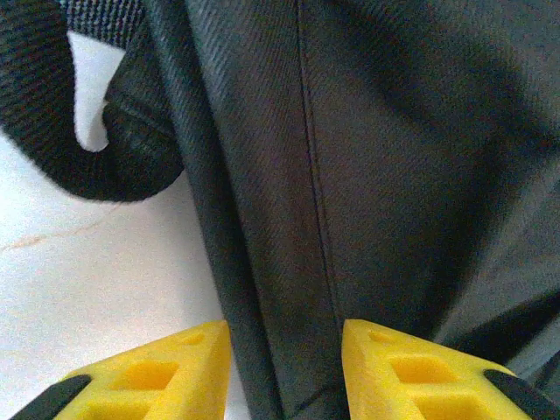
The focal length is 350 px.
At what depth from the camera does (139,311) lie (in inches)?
4.44

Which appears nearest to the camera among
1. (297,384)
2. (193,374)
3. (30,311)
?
(193,374)

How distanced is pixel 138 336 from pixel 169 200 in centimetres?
4.6

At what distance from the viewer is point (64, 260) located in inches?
3.89

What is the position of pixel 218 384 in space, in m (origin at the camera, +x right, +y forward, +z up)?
(-0.015, 0.081, -0.041)

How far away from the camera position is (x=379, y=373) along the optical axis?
63 millimetres

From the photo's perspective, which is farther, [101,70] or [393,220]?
[393,220]

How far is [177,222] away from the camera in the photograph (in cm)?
11.7

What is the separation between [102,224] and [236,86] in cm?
5.9

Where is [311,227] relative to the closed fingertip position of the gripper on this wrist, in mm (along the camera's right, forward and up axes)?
(8, 15, 29)

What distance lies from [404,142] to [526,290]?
0.337ft

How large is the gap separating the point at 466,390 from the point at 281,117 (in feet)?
0.236

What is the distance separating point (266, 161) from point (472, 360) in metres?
0.065

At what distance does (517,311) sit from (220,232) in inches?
5.91

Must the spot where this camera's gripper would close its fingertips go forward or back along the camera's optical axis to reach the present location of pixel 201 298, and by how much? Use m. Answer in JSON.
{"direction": "forward", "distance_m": 0.032}

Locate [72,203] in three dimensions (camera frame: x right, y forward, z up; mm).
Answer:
(-60, 98, 2)

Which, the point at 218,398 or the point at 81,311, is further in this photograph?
the point at 81,311

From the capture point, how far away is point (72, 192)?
0.091m

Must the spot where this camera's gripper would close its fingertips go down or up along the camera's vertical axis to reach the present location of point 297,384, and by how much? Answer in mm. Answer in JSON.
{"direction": "down", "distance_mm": 28}

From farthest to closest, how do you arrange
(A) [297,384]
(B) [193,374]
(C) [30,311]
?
(A) [297,384] → (C) [30,311] → (B) [193,374]

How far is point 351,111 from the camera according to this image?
0.351 ft

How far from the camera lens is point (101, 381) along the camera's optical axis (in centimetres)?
6.2

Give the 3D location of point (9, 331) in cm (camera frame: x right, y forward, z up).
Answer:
(-7.4, 9.3, -3.3)

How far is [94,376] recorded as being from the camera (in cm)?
6.4

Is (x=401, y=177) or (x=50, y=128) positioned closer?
(x=50, y=128)

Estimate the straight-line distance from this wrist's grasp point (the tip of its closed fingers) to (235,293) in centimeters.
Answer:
2.2

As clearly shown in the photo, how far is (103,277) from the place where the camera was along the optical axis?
0.105 metres
